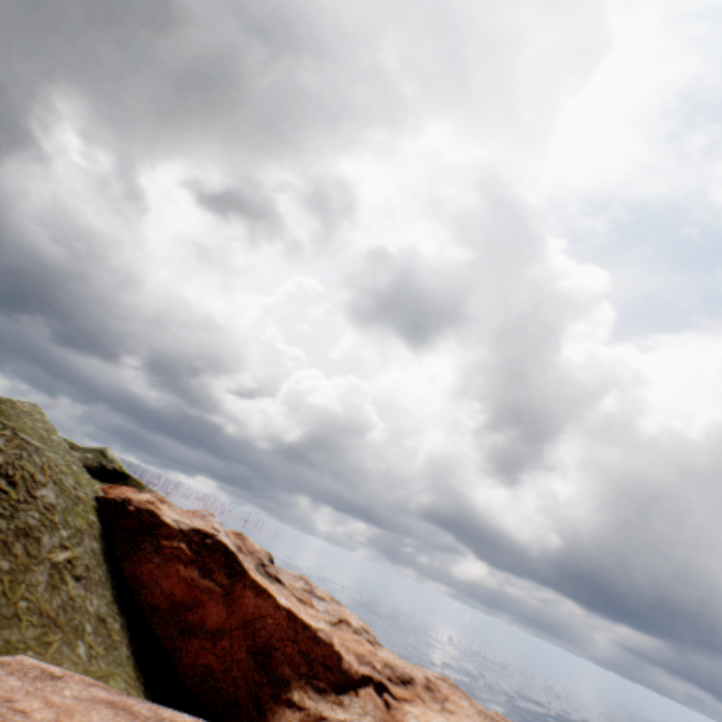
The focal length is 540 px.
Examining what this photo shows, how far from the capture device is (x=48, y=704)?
21176mm

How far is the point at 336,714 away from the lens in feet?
127

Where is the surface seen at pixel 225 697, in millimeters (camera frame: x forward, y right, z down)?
(35018, -9022, 22410)

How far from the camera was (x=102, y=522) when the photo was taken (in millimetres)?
38941

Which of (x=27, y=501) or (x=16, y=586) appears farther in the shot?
(x=27, y=501)

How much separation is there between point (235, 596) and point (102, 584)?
364 inches

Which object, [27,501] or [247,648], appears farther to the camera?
[247,648]

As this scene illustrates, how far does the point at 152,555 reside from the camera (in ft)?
128

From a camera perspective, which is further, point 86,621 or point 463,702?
point 463,702

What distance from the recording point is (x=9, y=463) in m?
33.9

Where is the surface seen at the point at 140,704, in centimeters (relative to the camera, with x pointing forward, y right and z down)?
(2488, -1039, 1625)

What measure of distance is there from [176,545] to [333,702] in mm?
16644

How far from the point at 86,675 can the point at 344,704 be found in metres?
20.7

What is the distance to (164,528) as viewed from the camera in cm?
4027

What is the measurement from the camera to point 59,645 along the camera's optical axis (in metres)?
27.7

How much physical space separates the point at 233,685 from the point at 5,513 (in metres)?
18.2

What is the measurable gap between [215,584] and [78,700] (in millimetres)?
16840

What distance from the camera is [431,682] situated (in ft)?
171

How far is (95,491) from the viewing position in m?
40.9

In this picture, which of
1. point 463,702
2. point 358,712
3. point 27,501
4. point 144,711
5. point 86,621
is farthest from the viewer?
point 463,702

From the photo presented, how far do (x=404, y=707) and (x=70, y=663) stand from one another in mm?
29008

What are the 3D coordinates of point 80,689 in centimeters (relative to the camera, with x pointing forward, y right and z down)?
(2362, -1257, 1475)

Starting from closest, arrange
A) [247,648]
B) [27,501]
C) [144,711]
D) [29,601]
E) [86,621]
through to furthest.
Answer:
[144,711] → [29,601] → [86,621] → [27,501] → [247,648]
